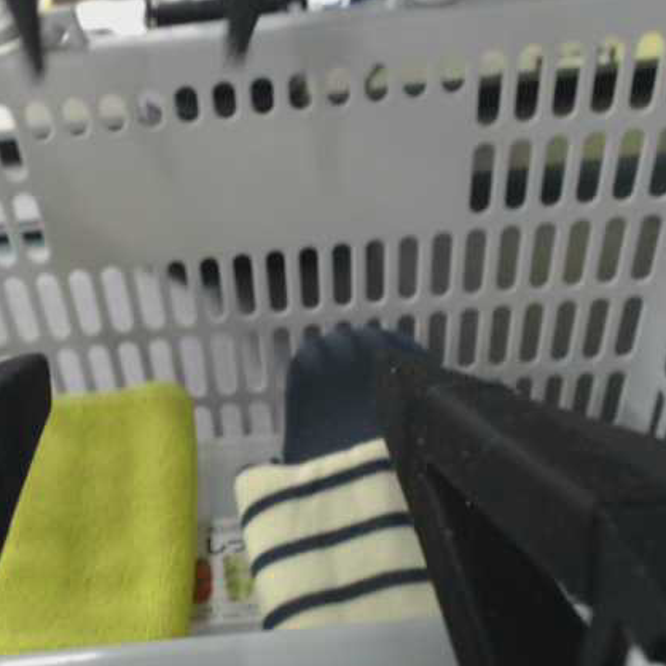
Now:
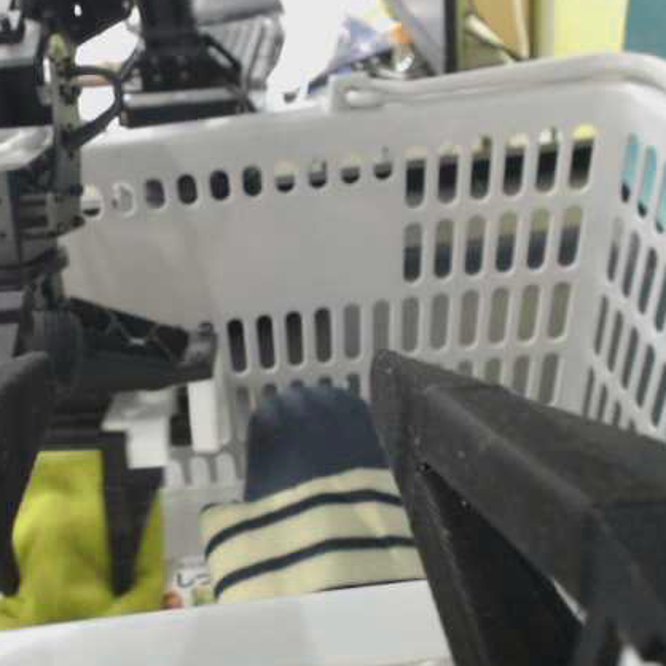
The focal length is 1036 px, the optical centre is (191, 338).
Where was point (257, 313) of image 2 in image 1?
[300, 244]
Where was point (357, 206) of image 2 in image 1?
[420, 123]
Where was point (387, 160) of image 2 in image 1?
[458, 68]
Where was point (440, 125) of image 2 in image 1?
[523, 27]
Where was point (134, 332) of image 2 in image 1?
moved
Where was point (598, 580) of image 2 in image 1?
on the gripper
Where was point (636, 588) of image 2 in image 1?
on the gripper
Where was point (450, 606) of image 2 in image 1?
on the gripper
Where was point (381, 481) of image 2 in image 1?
hidden
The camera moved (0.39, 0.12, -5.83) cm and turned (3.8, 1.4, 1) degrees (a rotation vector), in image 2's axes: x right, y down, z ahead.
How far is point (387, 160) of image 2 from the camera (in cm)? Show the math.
Match in image 1: (458, 68)
Lens distortion: small
Without the rotation = (458, 68) rotated by (-3.8, -1.4, -1) degrees = (423, 137)
Disparity in x = 423 − 387 = 36 px
Pixels from centre = 423 − 191 = 232 px
Depth = (focal length × move right − pixels from centre × move ahead) ÷ disparity = (1036 × 0.39 − 232 × (-5.83)) ÷ 36 = (404.04 − (-1352.56)) ÷ 36 = 1756.6 ÷ 36 = 48.8 cm
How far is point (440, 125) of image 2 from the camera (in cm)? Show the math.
Match in image 1: (523, 27)
Lens distortion: small
Without the rotation = (523, 27) rotated by (-3.8, -1.4, -1) degrees = (485, 97)
Disparity in x = 485 − 440 = 45 px
Pixels from centre = 485 − 191 = 294 px
Depth = (focal length × move right − pixels from centre × move ahead) ÷ disparity = (1036 × 0.39 − 294 × (-5.83)) ÷ 45 = (404.04 − (-1714.02)) ÷ 45 = 2118.06 ÷ 45 = 47.1 cm
